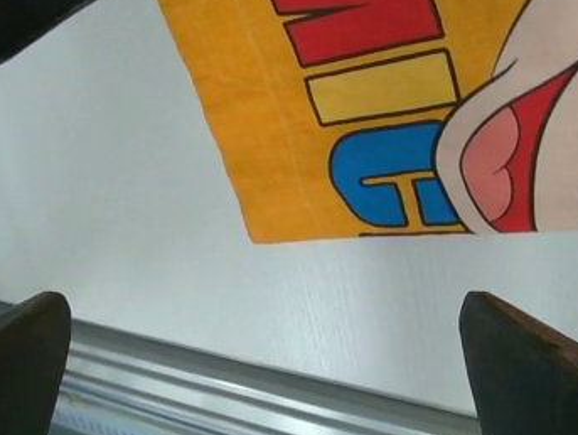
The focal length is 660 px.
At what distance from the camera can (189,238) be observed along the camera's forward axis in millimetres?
431

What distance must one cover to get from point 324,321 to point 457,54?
0.196m

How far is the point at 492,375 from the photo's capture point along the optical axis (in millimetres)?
129

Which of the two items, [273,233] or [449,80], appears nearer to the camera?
[449,80]

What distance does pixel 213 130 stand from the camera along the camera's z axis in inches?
14.57

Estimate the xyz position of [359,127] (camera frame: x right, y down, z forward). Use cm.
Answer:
(3.5, -4.5, 32.9)

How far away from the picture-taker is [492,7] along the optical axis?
270mm

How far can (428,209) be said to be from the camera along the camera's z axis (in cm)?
33.9

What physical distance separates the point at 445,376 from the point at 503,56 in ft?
0.671

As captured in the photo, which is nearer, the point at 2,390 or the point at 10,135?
the point at 2,390

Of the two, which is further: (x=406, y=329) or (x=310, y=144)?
(x=406, y=329)

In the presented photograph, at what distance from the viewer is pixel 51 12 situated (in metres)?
0.278

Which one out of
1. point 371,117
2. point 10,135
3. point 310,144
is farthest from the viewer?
point 10,135

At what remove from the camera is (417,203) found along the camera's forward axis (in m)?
0.340

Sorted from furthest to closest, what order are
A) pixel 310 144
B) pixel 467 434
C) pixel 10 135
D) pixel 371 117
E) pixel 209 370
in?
1. pixel 209 370
2. pixel 10 135
3. pixel 467 434
4. pixel 310 144
5. pixel 371 117

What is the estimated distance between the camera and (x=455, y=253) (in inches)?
13.70

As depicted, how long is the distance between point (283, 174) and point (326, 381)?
0.540 ft

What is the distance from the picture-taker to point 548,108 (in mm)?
284

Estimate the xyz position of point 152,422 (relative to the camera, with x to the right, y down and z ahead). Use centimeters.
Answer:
(-11.9, 17.9, 57.6)

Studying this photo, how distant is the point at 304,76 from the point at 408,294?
0.453 feet

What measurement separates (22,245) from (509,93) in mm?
394

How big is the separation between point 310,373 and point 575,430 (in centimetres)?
36.9

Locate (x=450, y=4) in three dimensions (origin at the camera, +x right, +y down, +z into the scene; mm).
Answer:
(68, -90, 277)
